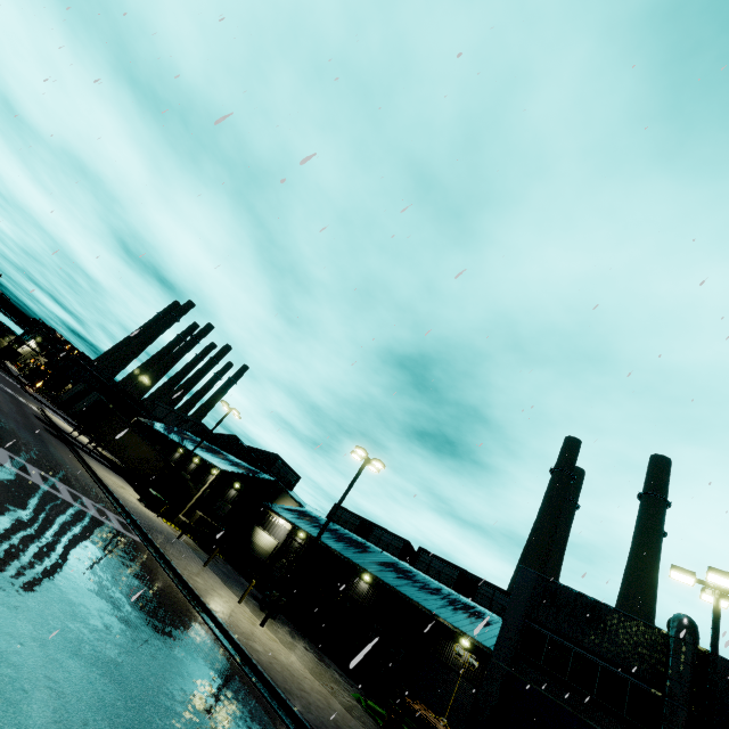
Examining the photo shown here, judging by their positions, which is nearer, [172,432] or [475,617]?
[475,617]

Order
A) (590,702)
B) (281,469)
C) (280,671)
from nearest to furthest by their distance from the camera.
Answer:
(280,671)
(590,702)
(281,469)

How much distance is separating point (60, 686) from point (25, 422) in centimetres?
2970

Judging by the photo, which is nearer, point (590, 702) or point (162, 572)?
point (162, 572)

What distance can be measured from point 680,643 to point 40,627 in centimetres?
2313

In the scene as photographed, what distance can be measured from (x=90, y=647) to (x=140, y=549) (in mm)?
10927

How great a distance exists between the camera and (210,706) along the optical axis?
8.18 meters

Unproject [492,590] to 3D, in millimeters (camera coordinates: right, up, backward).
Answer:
(10734, -18939, -30531)

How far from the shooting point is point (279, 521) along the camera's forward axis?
3847cm

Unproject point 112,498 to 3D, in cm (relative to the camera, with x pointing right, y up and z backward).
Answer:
(-1563, -829, -2258)

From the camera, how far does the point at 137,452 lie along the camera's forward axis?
115 feet

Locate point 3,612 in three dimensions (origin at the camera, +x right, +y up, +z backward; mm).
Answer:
(-6232, -4283, -6301)

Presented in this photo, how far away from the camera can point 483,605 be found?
2997 cm

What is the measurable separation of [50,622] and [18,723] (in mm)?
2900

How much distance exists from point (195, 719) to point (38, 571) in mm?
4858

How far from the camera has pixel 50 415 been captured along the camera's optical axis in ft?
139

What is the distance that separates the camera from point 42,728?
4.77 metres

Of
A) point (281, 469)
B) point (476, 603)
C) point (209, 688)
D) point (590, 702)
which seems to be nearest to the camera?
point (209, 688)

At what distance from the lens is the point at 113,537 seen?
15.3m

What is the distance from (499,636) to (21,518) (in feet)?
72.0

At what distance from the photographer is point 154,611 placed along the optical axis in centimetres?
1102

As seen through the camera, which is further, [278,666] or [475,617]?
[475,617]

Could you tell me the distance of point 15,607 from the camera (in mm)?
6629
